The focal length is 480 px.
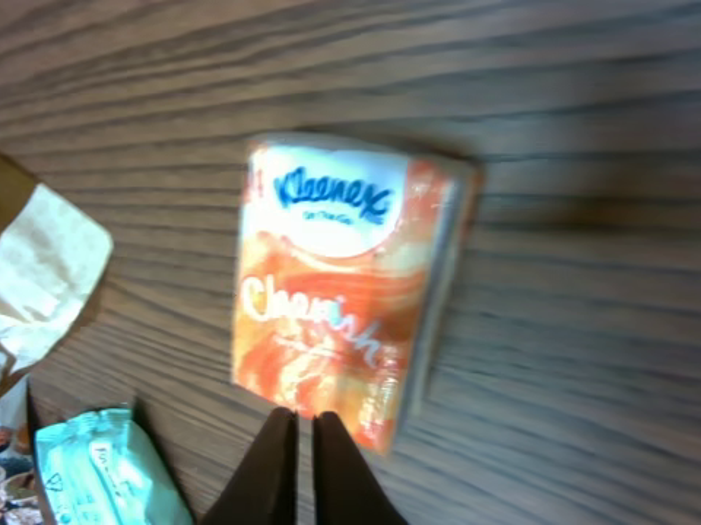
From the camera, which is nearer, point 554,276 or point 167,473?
point 554,276

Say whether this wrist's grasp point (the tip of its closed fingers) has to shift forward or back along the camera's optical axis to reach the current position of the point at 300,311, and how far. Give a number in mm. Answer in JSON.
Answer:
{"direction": "forward", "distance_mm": 22}

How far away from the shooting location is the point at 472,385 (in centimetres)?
13.6

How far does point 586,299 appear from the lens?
0.387 ft

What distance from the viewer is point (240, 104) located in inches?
5.46

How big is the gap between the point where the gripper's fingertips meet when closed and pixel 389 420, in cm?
3.1

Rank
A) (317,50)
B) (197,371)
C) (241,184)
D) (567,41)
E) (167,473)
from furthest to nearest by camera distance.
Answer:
(167,473) > (197,371) > (241,184) > (317,50) > (567,41)

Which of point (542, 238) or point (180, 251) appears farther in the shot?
point (180, 251)

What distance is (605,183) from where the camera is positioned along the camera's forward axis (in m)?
0.109

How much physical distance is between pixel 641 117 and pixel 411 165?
0.160 ft

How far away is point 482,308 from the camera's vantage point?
12.9 centimetres

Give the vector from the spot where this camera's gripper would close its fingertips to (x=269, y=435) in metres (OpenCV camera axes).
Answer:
(-0.005, -0.006, -0.016)

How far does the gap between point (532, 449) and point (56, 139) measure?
19.7cm

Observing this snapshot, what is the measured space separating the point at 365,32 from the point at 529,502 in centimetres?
13.7

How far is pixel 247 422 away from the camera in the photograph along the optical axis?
0.584 ft

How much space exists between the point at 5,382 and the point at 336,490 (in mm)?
244

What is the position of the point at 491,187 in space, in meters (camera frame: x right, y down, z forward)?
(0.034, -0.018, 0.119)

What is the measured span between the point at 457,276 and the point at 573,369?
36 mm

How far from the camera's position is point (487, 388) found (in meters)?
0.135

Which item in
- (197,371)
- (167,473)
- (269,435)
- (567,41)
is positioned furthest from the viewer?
(167,473)

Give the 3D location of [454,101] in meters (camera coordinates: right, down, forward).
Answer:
(0.025, -0.039, 0.116)

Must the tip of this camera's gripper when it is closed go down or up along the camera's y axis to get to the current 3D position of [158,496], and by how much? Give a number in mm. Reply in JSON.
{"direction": "down", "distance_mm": 64}

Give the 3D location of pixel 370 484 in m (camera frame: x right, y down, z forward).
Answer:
(0.003, 0.030, 0.064)

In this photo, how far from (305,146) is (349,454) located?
0.067m

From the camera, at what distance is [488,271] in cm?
12.5

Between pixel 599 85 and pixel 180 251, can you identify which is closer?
pixel 599 85

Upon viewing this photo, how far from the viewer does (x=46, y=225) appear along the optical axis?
0.599 feet
